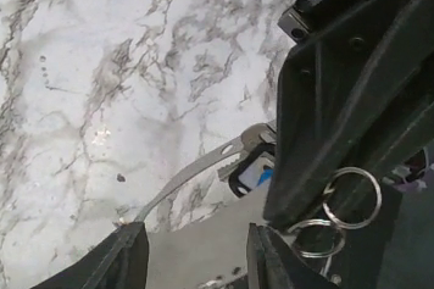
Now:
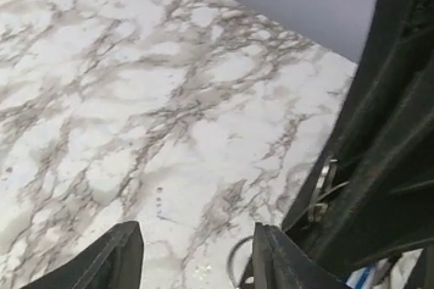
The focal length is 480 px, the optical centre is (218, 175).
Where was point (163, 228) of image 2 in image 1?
[55, 99]
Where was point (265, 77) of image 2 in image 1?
out of view
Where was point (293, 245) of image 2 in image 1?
on the gripper
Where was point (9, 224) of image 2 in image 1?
out of view
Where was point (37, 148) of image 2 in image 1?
out of view
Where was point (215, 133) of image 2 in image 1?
out of view
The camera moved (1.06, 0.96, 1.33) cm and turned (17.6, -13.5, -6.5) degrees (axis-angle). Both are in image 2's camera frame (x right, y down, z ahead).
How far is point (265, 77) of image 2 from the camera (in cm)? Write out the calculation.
In image 1: out of view, so can't triangulate
Estimated depth ~ 67.2 cm
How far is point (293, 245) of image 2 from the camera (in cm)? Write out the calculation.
In image 1: it moves with the camera, so can't triangulate
Estimated depth ~ 12.0 cm
